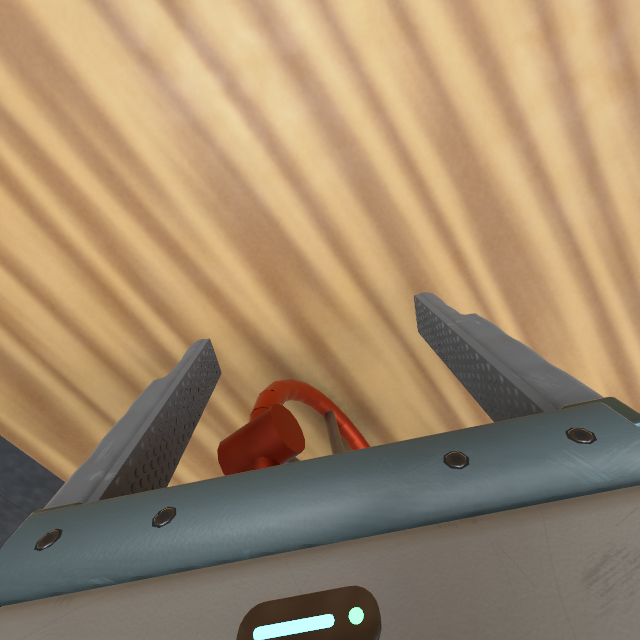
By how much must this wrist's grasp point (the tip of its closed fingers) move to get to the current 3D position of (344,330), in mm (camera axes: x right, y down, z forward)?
(24, 0, 96)

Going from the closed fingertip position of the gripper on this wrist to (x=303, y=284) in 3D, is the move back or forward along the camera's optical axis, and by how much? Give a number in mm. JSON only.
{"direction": "forward", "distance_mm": 80}

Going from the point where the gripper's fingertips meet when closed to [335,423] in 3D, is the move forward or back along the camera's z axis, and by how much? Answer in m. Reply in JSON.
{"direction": "forward", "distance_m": 0.078}

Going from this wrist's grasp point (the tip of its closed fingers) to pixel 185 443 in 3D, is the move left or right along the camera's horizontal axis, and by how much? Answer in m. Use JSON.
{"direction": "left", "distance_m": 0.055}

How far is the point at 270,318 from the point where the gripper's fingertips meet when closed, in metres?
0.099

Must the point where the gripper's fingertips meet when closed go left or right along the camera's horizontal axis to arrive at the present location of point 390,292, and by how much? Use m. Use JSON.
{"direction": "right", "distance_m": 0.062}

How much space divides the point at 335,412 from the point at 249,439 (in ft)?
0.455

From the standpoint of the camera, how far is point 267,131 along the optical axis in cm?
24.8

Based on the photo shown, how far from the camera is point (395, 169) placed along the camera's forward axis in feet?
0.852

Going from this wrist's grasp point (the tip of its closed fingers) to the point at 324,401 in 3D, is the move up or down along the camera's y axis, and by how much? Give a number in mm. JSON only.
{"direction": "down", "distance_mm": 59}

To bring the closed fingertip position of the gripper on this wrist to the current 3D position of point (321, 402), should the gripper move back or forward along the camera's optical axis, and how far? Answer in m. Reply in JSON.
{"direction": "forward", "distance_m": 0.081}

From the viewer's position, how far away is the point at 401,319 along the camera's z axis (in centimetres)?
30.3

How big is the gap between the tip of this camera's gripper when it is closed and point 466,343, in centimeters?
9.4

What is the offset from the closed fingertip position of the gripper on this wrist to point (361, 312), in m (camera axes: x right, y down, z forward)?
(0.038, -0.015, 0.091)

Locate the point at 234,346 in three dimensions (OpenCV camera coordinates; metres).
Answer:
(-0.075, 0.023, 0.306)

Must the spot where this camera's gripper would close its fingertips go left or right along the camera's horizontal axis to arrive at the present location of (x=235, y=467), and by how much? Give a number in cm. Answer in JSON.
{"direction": "left", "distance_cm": 3.9}

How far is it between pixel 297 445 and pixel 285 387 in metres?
0.062

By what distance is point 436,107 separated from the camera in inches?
9.69

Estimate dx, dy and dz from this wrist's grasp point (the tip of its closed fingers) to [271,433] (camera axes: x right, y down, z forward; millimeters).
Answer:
(-20, 46, -39)
